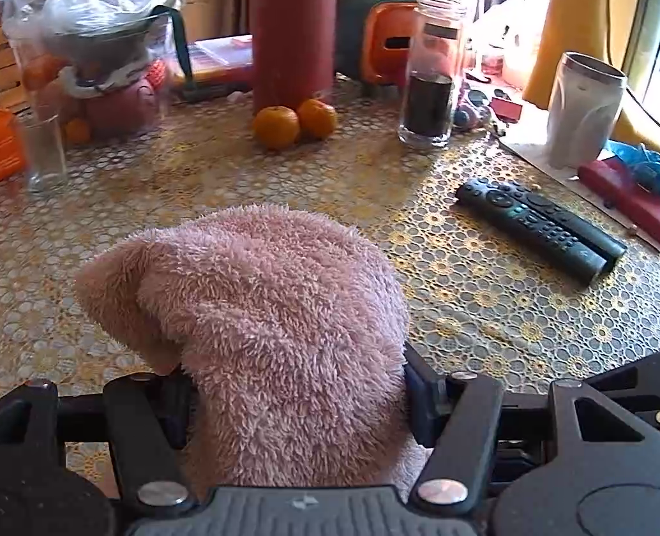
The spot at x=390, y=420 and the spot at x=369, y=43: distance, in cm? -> 59.7
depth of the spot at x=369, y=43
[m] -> 0.597
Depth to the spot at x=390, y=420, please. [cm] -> 10.6
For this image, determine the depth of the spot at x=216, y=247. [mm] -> 117
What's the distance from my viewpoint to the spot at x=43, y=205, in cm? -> 40.9
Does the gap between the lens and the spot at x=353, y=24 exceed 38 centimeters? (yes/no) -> yes
